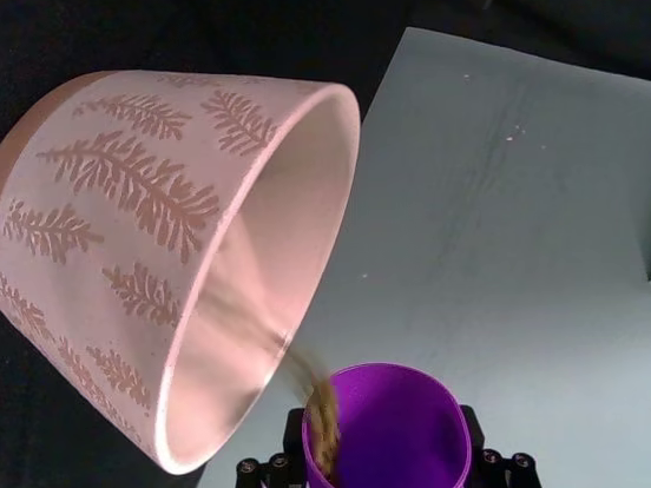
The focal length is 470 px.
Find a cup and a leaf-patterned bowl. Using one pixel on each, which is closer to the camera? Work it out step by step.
Cup: pixel (385, 442), depth ~ 16.6 cm
Leaf-patterned bowl: pixel (125, 231), depth ~ 10.2 cm
Compare the depths: 10.2 < 16.6
Closer to the camera: leaf-patterned bowl
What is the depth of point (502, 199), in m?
0.791
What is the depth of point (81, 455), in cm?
23.6
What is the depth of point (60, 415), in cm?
20.4
